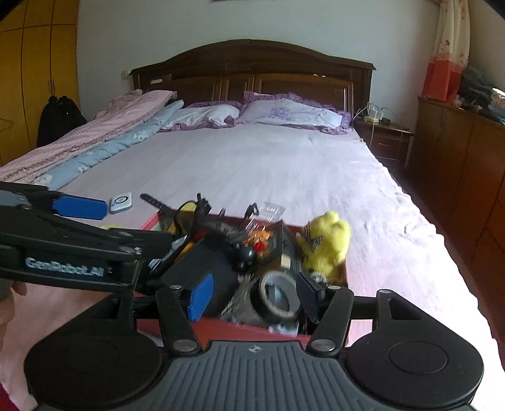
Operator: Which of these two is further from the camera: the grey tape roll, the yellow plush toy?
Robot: The yellow plush toy
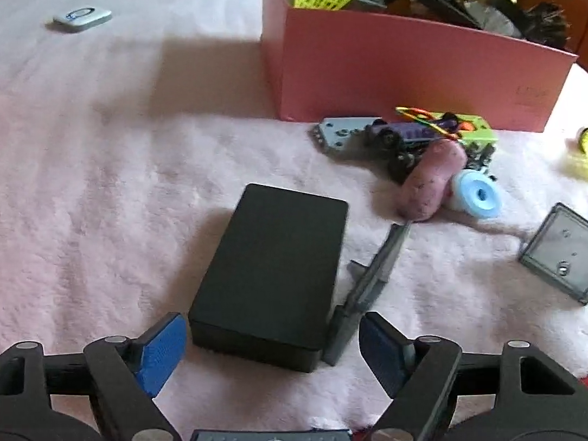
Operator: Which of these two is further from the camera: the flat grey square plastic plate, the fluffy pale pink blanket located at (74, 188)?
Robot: The fluffy pale pink blanket
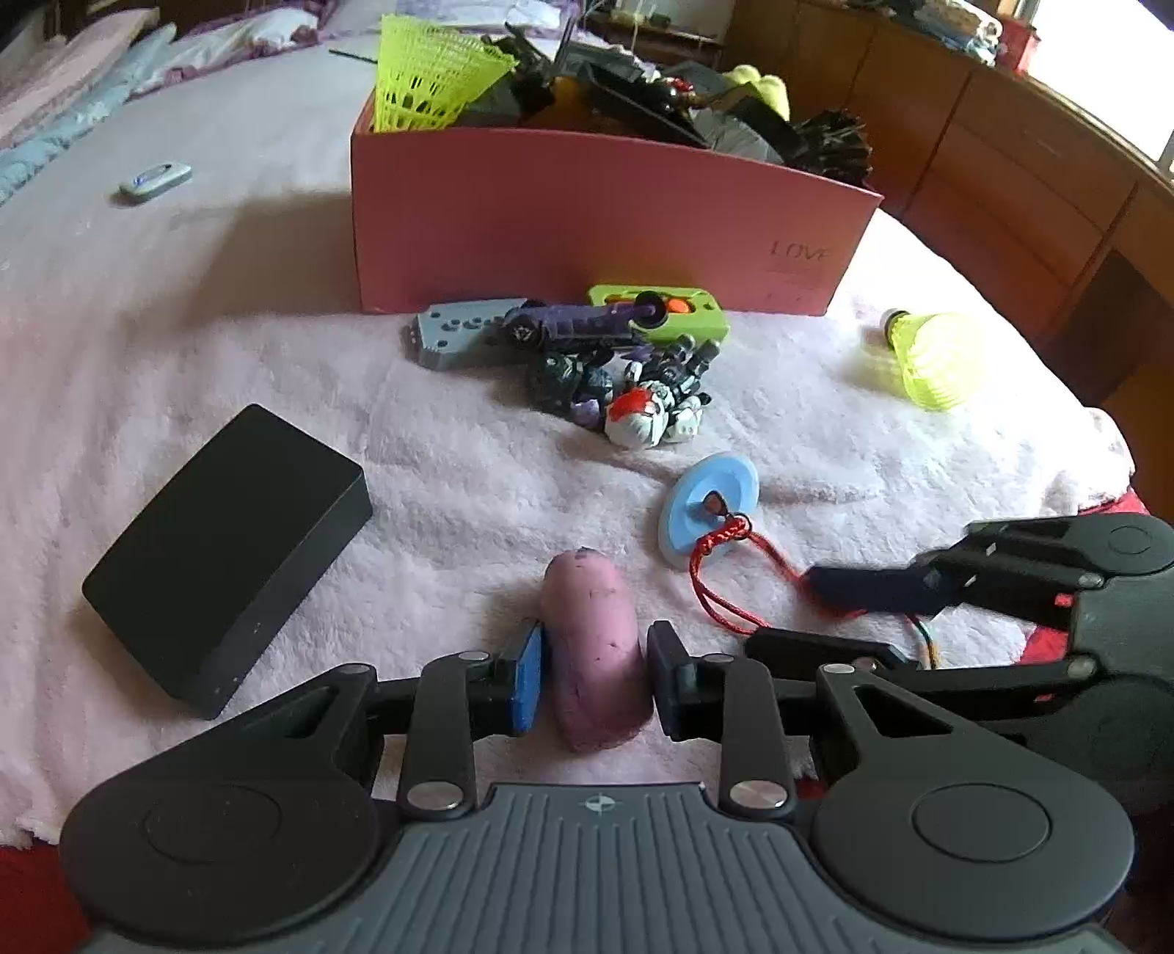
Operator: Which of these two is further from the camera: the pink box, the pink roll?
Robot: The pink box
